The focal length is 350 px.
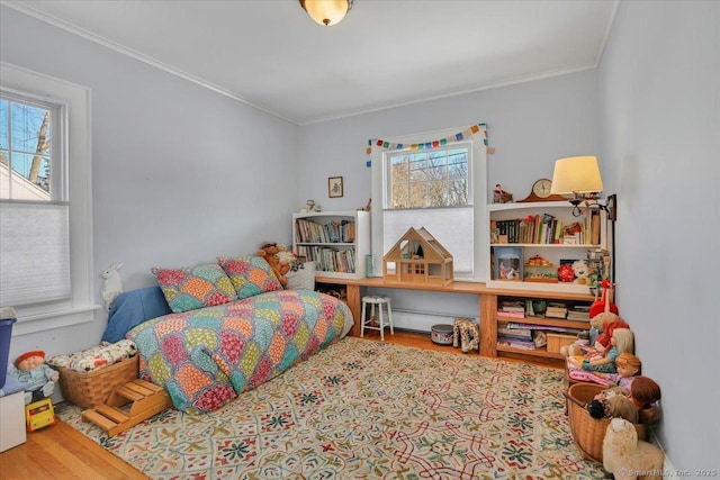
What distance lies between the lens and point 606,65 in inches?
104

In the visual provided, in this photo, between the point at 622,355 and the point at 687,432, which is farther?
the point at 622,355

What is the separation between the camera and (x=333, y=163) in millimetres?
4324

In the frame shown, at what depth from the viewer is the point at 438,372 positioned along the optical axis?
109 inches

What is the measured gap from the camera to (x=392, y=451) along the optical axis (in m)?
1.79

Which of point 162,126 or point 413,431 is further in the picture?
point 162,126

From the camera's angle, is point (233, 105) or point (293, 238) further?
point (293, 238)

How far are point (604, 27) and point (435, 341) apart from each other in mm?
2875

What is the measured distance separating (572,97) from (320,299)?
2.97 meters

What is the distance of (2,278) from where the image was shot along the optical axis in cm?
212

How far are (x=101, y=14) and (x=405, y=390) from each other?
3.23 metres

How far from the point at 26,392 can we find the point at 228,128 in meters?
2.66

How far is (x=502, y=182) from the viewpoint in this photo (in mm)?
3428

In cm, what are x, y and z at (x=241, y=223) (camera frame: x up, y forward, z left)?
(18, 376, 129)

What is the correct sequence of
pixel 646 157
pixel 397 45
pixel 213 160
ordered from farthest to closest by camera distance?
1. pixel 213 160
2. pixel 397 45
3. pixel 646 157

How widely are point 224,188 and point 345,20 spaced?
2.02 m

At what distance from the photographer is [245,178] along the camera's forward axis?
12.5ft

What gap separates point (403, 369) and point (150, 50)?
3.24 metres

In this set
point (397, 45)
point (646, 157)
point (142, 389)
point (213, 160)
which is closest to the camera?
point (646, 157)

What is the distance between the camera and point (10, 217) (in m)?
2.15

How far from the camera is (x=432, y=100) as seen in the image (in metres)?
3.75

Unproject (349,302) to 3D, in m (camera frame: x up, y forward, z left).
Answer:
(-0.70, 3.84, 0.12)

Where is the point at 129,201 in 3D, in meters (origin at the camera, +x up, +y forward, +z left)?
(0.30, 2.77, 1.83)
